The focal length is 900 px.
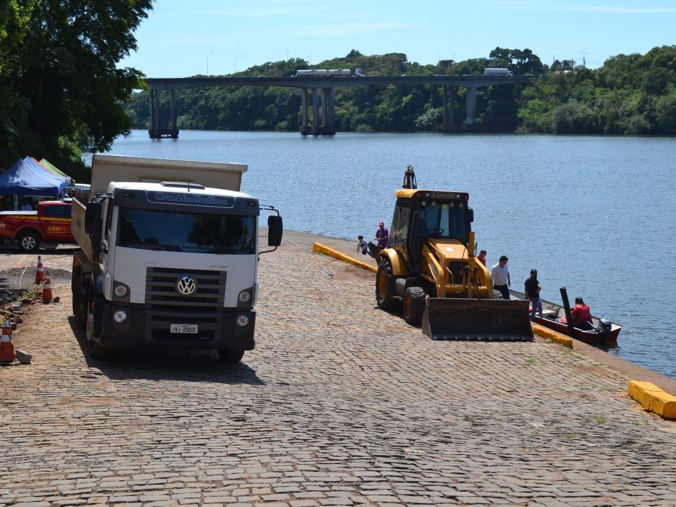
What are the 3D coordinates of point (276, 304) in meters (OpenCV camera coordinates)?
(-1.53, 1.27, 22.38)

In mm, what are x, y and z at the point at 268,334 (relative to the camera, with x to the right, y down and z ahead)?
(-1423, 1649, 18305)

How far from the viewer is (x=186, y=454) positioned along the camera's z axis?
8875mm

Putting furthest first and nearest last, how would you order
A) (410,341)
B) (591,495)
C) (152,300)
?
(410,341)
(152,300)
(591,495)

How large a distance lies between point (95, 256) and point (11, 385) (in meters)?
3.02

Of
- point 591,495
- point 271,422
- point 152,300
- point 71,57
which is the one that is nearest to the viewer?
point 591,495

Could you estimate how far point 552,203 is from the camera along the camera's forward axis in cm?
7241

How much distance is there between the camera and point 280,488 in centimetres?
792

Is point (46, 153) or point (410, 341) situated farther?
point (46, 153)

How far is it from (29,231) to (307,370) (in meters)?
18.2

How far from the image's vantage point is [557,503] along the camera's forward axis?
27.1 ft

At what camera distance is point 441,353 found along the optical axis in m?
17.8

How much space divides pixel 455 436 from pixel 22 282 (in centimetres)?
1548

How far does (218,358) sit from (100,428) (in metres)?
5.56

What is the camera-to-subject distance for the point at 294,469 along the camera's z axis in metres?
8.46

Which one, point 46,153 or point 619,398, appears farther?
point 46,153

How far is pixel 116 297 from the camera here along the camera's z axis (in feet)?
43.7

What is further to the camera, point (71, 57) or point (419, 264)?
point (71, 57)

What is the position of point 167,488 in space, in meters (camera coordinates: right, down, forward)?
(-1.49, 2.05, 7.82)

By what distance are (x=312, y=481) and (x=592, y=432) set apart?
5.20 metres

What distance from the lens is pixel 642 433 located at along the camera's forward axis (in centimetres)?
1235

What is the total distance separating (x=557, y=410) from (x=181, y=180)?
7302mm

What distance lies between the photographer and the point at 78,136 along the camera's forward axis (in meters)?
62.2
